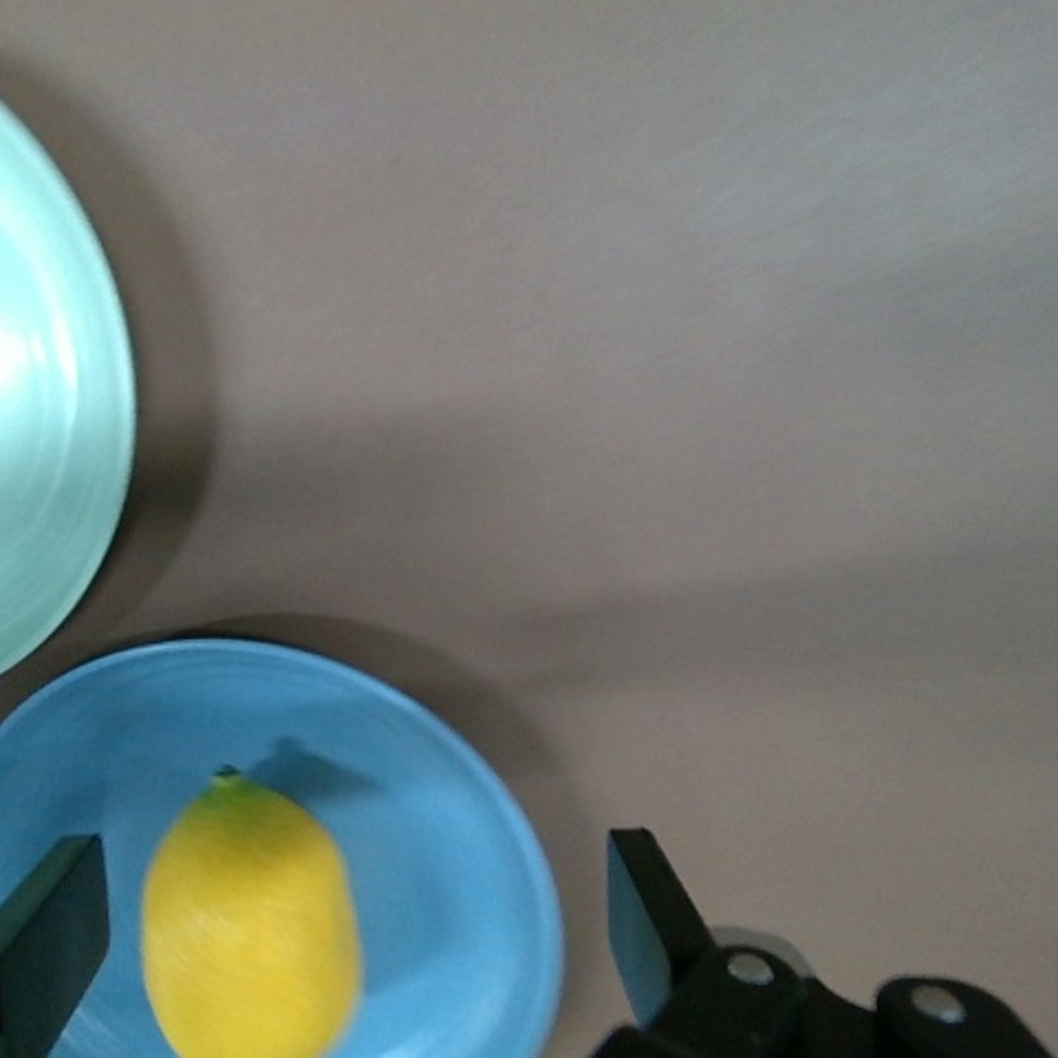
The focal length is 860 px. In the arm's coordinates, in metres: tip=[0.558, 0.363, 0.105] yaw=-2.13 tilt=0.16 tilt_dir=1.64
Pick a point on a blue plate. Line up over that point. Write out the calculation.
Blue plate: pixel (466, 849)
Where the gripper would land: (418, 660)
Gap right in the picture ≈ 0.016 m
Gap up in the picture ≈ -0.055 m
Picture right, in the arm's axes = (cos(yaw), sin(yaw)) = (cos(-2.13), sin(-2.13)) = (-0.531, -0.848)
Picture up, in the arm's axes = (-sin(yaw), cos(yaw)) = (0.848, -0.531)
Move = gap right × picture right + gap up × picture up = 0.016 × (-0.531, -0.848) + (-0.055) × (0.848, -0.531) = (-0.055, 0.016) m
New position = tip + move = (0.558, 0.363) + (-0.055, 0.016) = (0.503, 0.379) m
Distance to move = √((-0.055)² + 0.016²) = 0.057 m
Lined up already (within 0.02 m)? 0.057 ≥ 0.02, so no
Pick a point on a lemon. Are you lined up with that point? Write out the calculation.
Lemon: pixel (254, 926)
Where the gripper would land: (418, 660)
Gap right in the picture ≈ -0.037 m
Gap up in the picture ≈ -0.054 m
Picture right, in the arm's axes = (cos(yaw), sin(yaw)) = (cos(-2.13), sin(-2.13)) = (-0.531, -0.848)
Picture up, in the arm's axes = (-sin(yaw), cos(yaw)) = (0.848, -0.531)
Move = gap right × picture right + gap up × picture up = -0.037 × (-0.531, -0.848) + (-0.054) × (0.848, -0.531) = (-0.026, 0.060) m
New position = tip + move = (0.558, 0.363) + (-0.026, 0.060) = (0.532, 0.423) m
Distance to move = √((-0.026)² + 0.060²) = 0.065 m
Lined up (within 0.02 m)? 0.065 ≥ 0.02, so no
